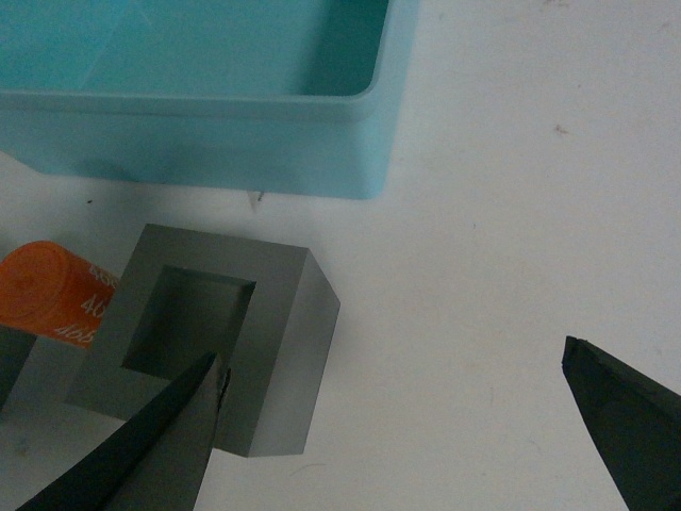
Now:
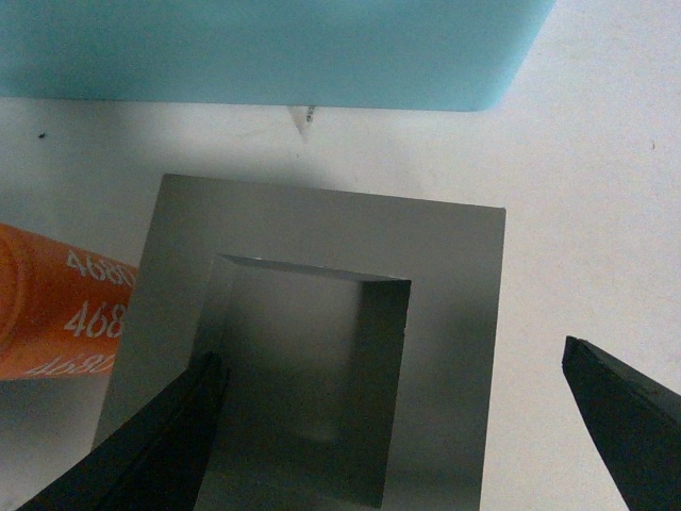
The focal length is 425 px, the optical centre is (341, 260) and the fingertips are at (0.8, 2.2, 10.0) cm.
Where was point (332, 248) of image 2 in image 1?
[222, 264]
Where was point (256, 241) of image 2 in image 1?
[185, 259]
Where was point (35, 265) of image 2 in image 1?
[72, 268]
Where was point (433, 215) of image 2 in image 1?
[272, 250]
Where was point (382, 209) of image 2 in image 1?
[250, 246]
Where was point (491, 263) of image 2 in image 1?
[294, 275]
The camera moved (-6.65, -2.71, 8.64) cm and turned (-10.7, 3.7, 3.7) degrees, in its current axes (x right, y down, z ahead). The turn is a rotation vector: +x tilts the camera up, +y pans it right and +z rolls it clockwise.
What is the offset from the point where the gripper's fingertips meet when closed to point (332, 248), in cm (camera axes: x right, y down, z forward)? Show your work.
Same point in image 1: (222, 264)
Lens distortion: small
Corrected for the turn = (222, 264) rotated by (10.7, -3.7, -3.7) degrees = (188, 192)
Disparity in x = 188 - 332 = -144 px
Pixels from centre = 188 - 341 = -153 px
Depth = (focal length · move right - pixels from centre · move ahead) / disparity = (425 · (-6.65) - (-153) · 8.64) / (-144) = (-2826.25 - (-1321.92)) / (-144) = -1504.33 / (-144) = 10.4 cm
Right of the camera = (x - centre x) · depth / focal length = (332 - 341) · 10.4 / 425 = -0.2 cm
Down from the camera = (y - centre y) · depth / focal length = (248 - 260) · 10.4 / 425 = -0.3 cm
From the fingertips = (right, down, depth) - fingertips = (-0.2, -0.3, 10.4) - (0.8, 2.2, 10.0) = (-1.0, -2.5, 0.4) cm
Between the fingers? no
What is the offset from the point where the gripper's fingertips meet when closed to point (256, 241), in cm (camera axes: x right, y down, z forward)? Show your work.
Same point in image 1: (185, 259)
Lens distortion: small
Corrected for the turn = (185, 259) rotated by (10.7, -3.7, -3.7) degrees = (148, 189)
Disparity in x = 148 - 256 = -108 px
Pixels from centre = 148 - 341 = -193 px
Depth = (focal length · move right - pixels from centre · move ahead) / disparity = (425 · (-6.65) - (-193) · 8.64) / (-108) = (-2826.25 - (-1667.52)) / (-108) = -1158.73 / (-108) = 10.7 cm
Right of the camera = (x - centre x) · depth / focal length = (256 - 341) · 10.7 / 425 = -2.1 cm
Down from the camera = (y - centre y) · depth / focal length = (241 - 260) · 10.7 / 425 = -0.5 cm
From the fingertips = (right, down, depth) - fingertips = (-2.1, -0.5, 10.7) - (0.8, 2.2, 10.0) = (-2.9, -2.7, 0.7) cm
Between the fingers? no
